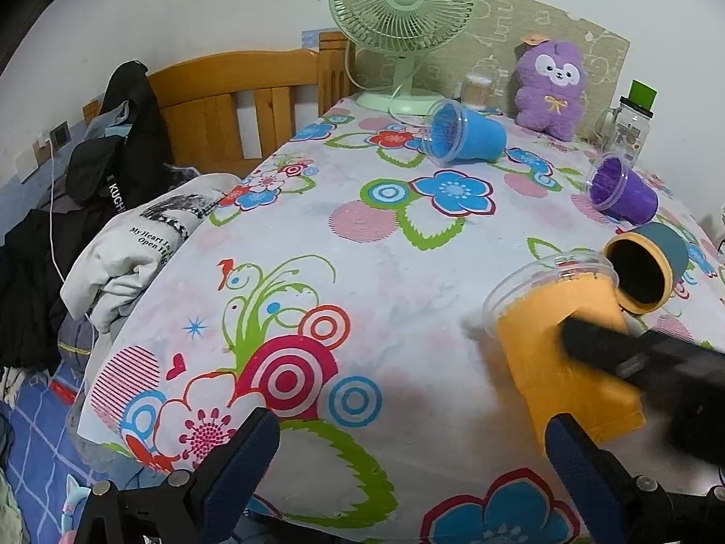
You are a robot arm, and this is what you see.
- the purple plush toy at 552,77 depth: 17 inches.
